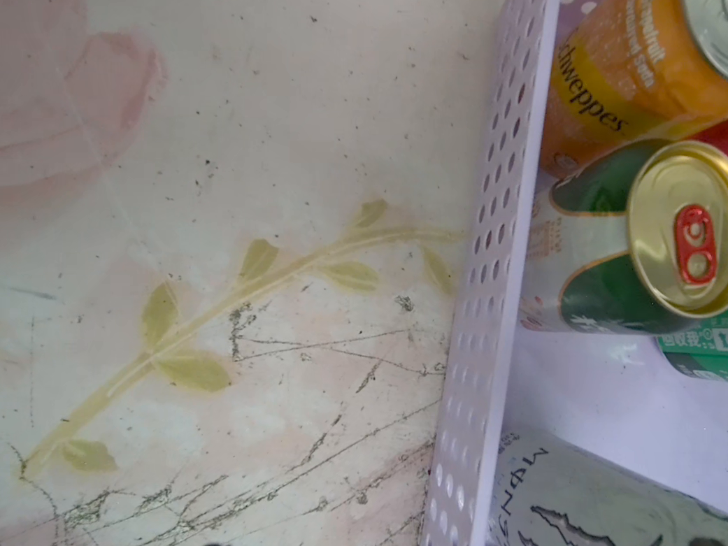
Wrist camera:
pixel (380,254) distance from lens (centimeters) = 24.1
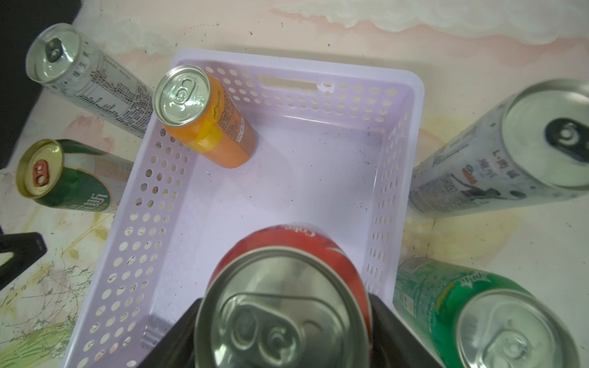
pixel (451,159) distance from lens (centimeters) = 15.5
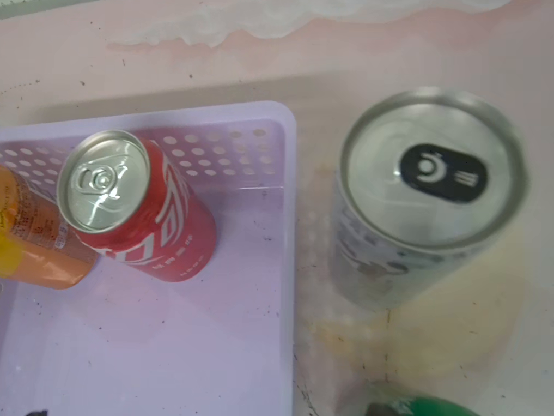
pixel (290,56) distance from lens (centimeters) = 33.0
